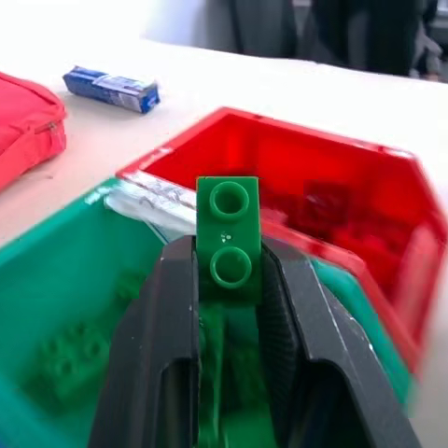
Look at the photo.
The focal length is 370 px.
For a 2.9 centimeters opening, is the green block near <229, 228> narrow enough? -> Yep
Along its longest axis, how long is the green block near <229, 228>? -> ~3.1 centimeters
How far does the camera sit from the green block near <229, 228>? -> ~9.0 centimeters
